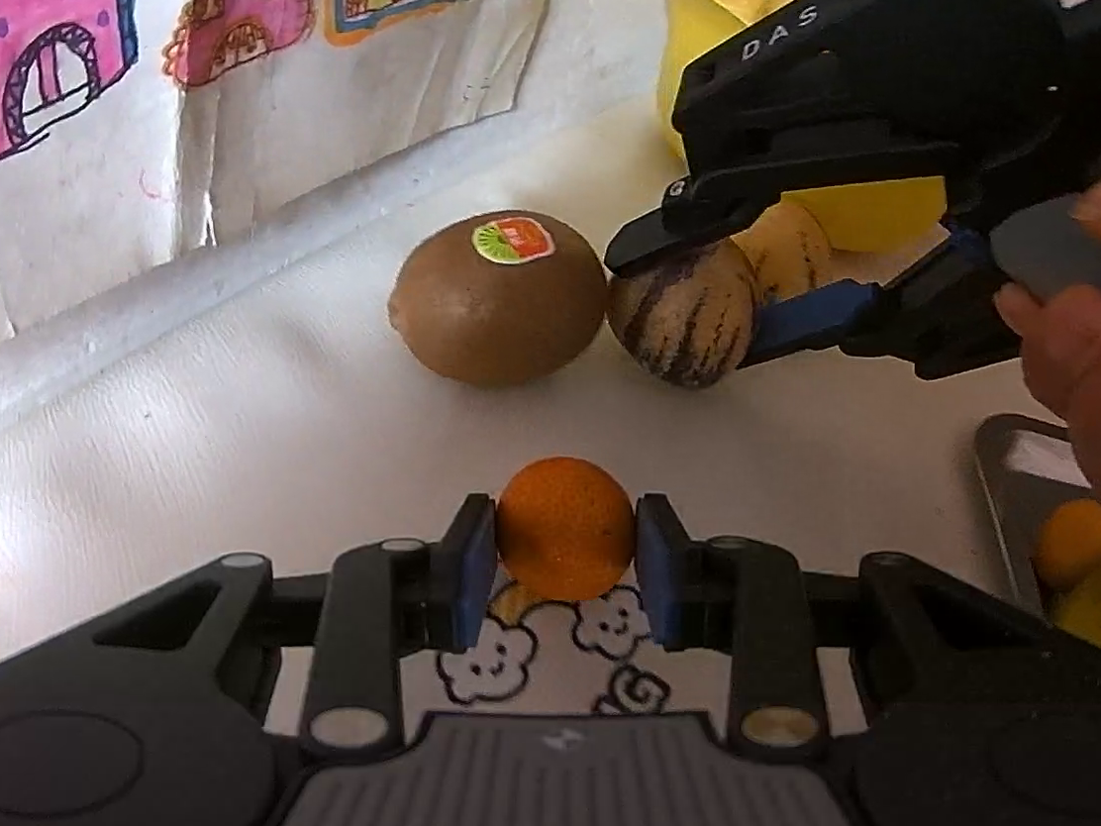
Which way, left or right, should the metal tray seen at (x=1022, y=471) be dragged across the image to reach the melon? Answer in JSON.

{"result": "left"}

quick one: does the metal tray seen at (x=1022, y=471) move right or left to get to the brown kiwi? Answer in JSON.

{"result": "left"}

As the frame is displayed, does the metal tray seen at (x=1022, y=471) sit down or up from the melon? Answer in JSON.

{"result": "down"}

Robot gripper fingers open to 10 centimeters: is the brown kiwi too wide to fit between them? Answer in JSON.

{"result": false}

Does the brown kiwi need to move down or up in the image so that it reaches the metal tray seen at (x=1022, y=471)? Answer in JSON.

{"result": "down"}

